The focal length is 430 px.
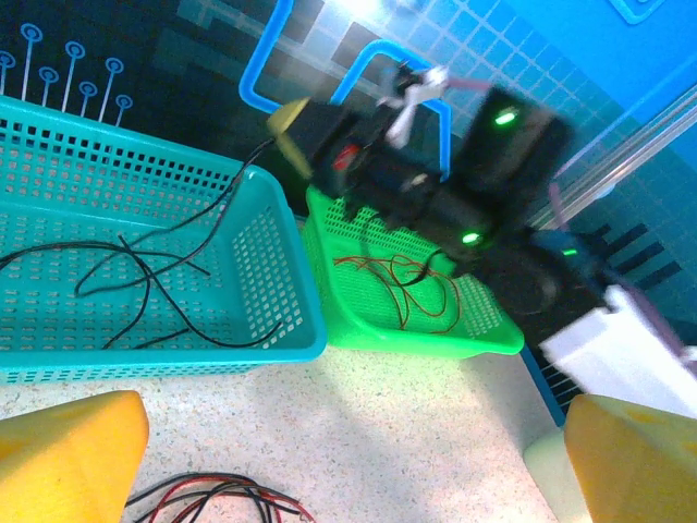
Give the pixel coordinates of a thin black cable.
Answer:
(234, 189)

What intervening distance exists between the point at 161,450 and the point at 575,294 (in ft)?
1.166

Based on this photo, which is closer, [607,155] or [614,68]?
[614,68]

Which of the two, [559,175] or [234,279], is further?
[559,175]

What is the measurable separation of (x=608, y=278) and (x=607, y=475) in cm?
25.6

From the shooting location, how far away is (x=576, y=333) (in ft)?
0.886

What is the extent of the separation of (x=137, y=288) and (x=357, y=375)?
0.285 meters

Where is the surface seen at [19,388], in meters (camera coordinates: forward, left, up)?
(0.338, 0.266, -0.103)

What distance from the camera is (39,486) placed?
64 millimetres

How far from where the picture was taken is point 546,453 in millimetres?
616

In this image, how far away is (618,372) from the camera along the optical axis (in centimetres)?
26.6

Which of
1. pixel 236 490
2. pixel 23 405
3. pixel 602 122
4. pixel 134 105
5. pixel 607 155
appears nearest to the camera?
pixel 23 405

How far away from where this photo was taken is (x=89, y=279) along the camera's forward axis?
423mm

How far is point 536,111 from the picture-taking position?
0.865ft

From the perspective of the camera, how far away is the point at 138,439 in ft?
0.300

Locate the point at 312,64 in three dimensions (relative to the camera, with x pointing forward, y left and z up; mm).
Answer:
(516, 45, 240)

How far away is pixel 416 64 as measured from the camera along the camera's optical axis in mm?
551

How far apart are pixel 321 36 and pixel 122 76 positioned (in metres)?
0.230
